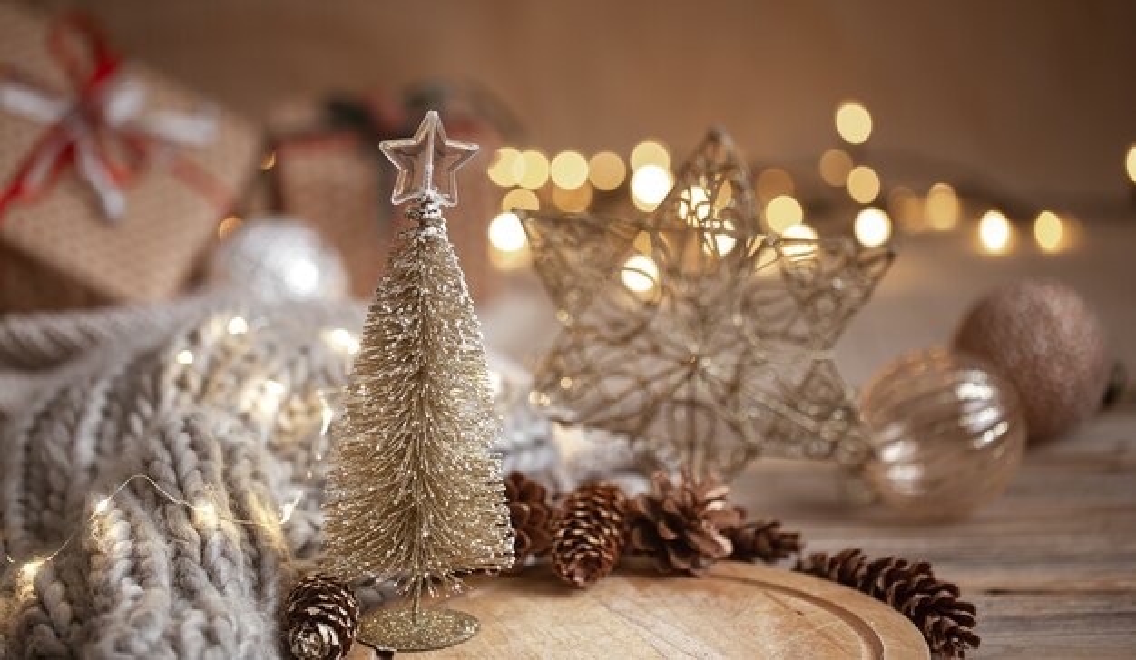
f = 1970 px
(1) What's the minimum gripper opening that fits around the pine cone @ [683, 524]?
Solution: 4.4 centimetres.
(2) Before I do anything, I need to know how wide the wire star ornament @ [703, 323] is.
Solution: 15.5 centimetres.
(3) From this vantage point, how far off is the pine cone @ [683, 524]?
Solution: 78.7 centimetres.
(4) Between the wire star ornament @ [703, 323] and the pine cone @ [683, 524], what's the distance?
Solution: 12.6 centimetres.
